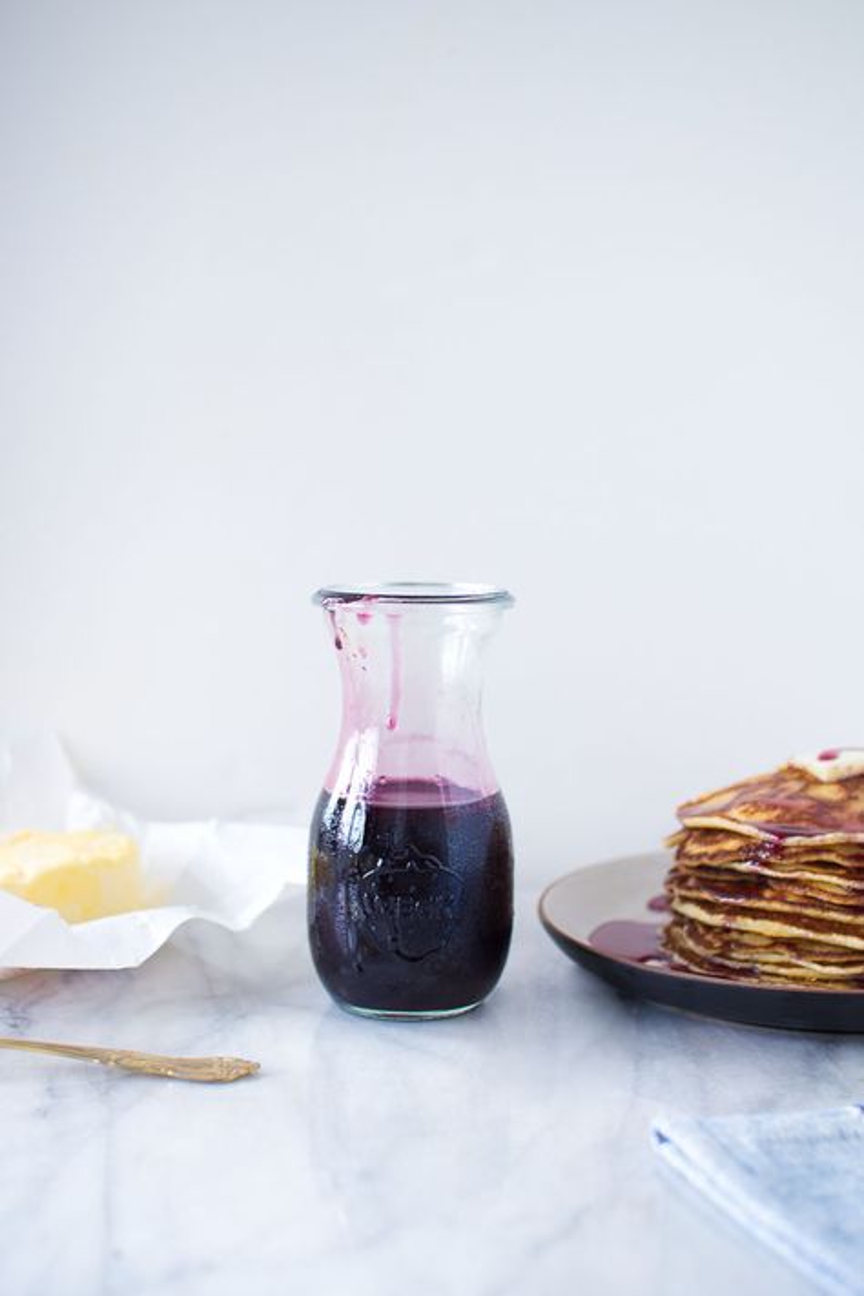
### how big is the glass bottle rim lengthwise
6.5 centimeters.

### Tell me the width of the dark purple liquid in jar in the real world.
6.5 centimeters.

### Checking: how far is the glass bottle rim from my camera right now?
75.2 centimeters.

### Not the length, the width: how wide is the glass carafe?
6.0 centimeters.

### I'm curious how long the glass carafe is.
14.0 centimeters.

